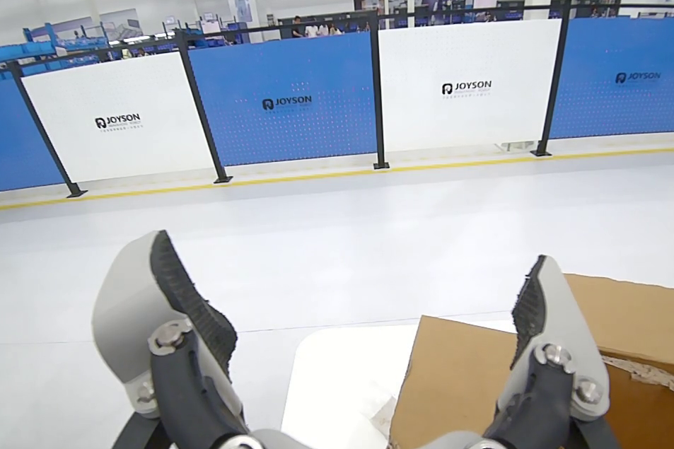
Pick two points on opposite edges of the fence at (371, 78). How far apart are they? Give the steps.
Real size ≈ 112.9 cm
Edges: (367, 13), (378, 167)
Apparent size = √((378 − 367)² + (167 − 13)²) = 154 px
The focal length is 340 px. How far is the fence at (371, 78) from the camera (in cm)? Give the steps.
Depth = focal length × real size / apparent size = 340 × 112.9 / 154 = 249.3 cm
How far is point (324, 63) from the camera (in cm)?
251.6
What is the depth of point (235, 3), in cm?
758.2
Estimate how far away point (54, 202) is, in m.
2.765
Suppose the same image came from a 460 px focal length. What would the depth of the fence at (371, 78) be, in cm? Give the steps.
Depth = focal length × real size / apparent size = 460 × 112.9 / 154 = 337.2 cm
